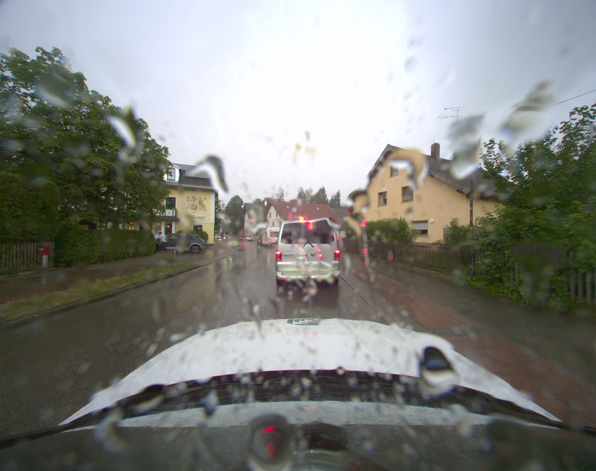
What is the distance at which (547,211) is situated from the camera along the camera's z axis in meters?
4.74

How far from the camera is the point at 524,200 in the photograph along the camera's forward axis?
16.8ft

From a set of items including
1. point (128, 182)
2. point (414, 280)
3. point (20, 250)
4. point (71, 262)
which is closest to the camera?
point (414, 280)

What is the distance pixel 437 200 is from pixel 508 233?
34.3 feet

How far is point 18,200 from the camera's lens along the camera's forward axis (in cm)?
716

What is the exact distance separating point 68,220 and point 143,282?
13.0 feet

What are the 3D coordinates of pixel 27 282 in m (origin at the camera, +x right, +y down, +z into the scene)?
(-9.57, 1.65, 7.79)

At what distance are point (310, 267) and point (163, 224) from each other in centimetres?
2270

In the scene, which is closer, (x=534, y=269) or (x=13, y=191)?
(x=534, y=269)

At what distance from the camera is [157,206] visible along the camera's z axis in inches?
501

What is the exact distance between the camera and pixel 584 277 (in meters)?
3.82

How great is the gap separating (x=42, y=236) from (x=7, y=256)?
1.11m

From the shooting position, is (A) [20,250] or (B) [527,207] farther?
(A) [20,250]

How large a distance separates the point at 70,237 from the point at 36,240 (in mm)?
1180

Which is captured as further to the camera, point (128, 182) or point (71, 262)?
point (128, 182)

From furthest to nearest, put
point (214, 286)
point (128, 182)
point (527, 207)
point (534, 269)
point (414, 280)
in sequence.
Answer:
point (214, 286) → point (128, 182) → point (414, 280) → point (527, 207) → point (534, 269)

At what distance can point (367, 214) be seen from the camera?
20981 mm

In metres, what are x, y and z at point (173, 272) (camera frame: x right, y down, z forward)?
(-5.45, 1.60, 9.42)

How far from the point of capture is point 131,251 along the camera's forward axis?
12933 millimetres

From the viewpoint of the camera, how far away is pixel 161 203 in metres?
13.0

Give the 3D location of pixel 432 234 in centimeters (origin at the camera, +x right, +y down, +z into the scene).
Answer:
(875, -2, 1497)

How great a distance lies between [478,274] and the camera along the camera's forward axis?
5993mm

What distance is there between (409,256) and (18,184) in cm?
1401
